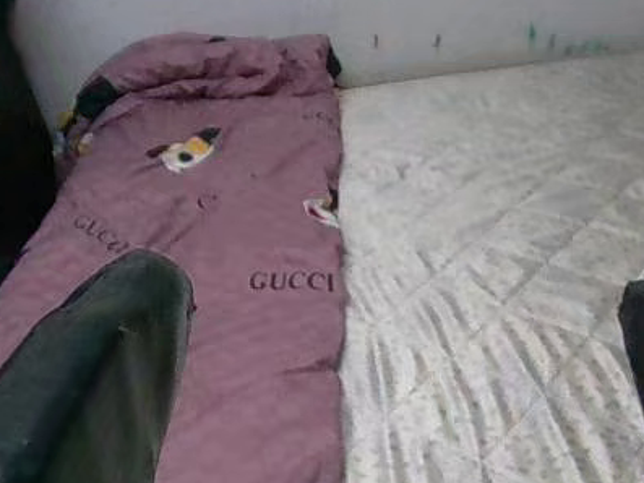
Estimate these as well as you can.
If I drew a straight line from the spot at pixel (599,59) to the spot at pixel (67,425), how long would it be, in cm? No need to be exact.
Approximately 138cm

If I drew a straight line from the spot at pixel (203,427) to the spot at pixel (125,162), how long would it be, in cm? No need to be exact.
Approximately 60cm

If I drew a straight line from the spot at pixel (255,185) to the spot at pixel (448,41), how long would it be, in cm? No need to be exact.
Approximately 57cm

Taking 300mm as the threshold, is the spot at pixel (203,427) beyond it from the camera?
Yes

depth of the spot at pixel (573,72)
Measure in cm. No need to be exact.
Approximately 123cm

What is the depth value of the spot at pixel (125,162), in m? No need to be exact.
Approximately 1.07m

